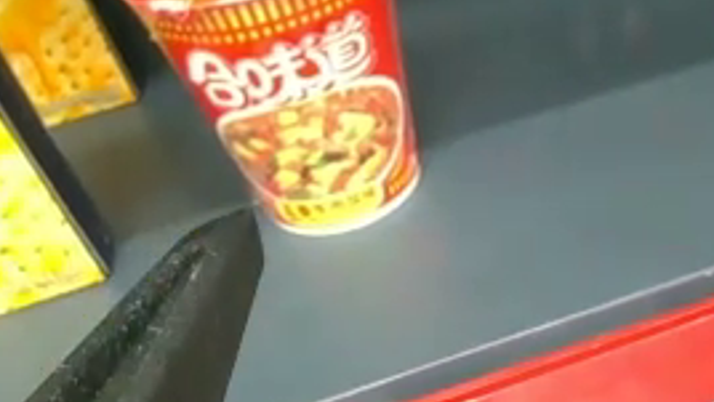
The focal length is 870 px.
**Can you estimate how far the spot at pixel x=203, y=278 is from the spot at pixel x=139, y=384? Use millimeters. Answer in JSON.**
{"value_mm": 20}

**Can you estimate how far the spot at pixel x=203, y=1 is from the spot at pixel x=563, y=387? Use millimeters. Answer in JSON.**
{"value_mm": 160}

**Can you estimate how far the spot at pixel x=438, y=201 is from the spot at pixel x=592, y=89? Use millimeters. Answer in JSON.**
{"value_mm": 95}

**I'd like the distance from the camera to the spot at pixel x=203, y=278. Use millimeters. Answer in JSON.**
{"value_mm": 114}

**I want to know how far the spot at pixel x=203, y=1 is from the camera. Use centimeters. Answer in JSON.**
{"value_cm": 28.1}

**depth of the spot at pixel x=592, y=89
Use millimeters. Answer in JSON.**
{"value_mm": 385}

